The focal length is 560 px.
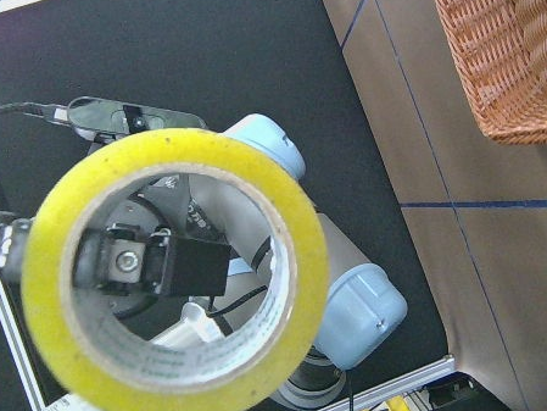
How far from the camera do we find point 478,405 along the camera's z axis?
1.067m

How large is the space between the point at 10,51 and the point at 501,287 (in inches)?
46.09

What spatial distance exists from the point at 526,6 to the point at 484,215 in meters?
0.389

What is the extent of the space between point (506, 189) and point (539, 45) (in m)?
0.261

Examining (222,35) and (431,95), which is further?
(222,35)

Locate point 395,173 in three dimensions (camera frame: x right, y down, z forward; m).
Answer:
(0.277, -0.072, 1.261)

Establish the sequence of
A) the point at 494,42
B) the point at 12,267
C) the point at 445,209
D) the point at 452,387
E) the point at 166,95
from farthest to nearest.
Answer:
the point at 166,95
the point at 452,387
the point at 445,209
the point at 494,42
the point at 12,267

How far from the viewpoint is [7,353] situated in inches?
50.98

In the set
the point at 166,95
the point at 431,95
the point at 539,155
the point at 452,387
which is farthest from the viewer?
the point at 166,95

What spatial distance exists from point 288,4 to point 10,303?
918 mm

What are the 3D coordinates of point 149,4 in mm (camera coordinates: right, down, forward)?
(-291, -473, 1326)

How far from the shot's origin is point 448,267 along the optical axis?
1.100 metres

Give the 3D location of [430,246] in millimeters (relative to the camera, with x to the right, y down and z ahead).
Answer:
(336, 89, 1190)

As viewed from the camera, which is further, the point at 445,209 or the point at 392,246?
the point at 392,246

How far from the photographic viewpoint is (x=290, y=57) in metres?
1.330

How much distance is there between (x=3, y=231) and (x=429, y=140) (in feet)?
2.498

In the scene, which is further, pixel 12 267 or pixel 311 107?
pixel 311 107

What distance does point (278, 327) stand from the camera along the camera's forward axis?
0.872 ft

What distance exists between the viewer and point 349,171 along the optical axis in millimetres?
1333

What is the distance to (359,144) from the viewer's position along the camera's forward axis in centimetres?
133.0

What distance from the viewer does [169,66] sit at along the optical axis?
133.2 centimetres

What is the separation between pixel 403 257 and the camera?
1.332 metres

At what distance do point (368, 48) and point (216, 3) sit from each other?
0.437 meters
